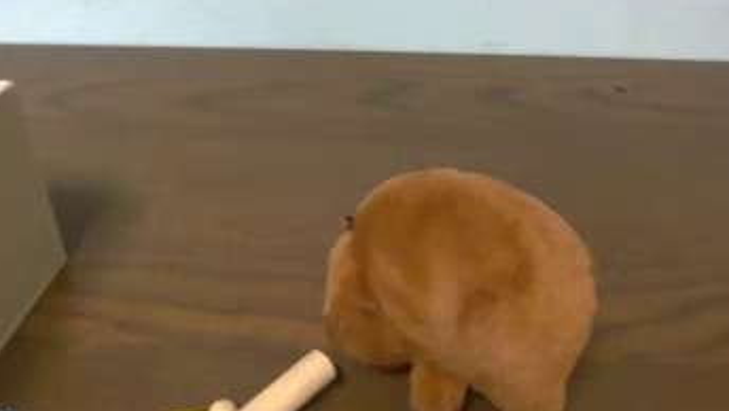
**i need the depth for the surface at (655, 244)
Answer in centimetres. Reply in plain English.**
The surface at (655, 244) sits 37.5 centimetres from the camera.

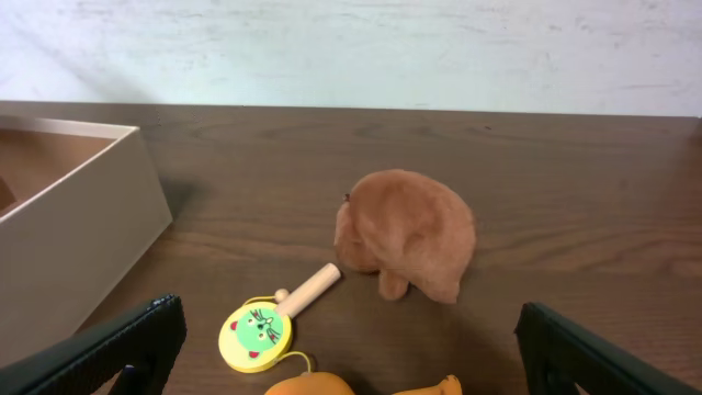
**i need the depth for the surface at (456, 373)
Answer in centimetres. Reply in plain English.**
The surface at (456, 373) sits 23.0 centimetres from the camera.

